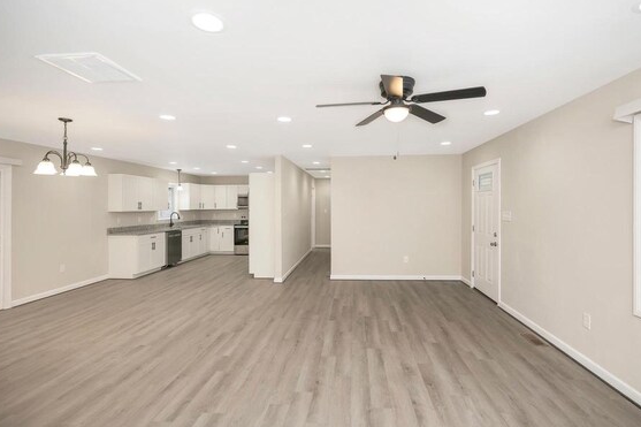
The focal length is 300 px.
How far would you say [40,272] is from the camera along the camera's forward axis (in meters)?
5.06

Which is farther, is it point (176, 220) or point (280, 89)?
point (176, 220)

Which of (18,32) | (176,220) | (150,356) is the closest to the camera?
(18,32)

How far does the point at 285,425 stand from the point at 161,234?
6488 mm

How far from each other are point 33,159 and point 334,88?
17.4ft

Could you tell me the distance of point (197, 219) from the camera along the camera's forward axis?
10.0 m

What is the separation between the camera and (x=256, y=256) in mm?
6436

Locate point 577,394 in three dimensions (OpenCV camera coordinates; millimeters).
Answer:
(2056, 1447, 2249)

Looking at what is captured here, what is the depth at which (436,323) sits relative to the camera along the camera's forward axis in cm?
371

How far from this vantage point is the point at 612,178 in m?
2.41

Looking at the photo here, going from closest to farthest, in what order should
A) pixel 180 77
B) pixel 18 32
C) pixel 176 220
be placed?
pixel 18 32
pixel 180 77
pixel 176 220

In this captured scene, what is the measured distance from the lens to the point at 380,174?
614cm

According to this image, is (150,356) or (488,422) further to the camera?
(150,356)

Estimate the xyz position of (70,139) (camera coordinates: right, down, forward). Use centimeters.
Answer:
(-377, -111, 473)

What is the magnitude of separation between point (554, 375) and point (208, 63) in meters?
3.85

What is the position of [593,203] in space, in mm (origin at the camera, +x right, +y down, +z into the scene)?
(2492, -92, 2604)

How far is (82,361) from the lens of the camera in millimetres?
2927

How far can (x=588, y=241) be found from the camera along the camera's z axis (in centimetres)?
264

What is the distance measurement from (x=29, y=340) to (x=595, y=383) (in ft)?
18.7

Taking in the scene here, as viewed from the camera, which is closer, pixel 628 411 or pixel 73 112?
pixel 628 411

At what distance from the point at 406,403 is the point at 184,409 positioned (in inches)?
64.9

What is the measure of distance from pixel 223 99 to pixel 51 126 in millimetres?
2633

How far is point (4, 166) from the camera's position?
4630 mm
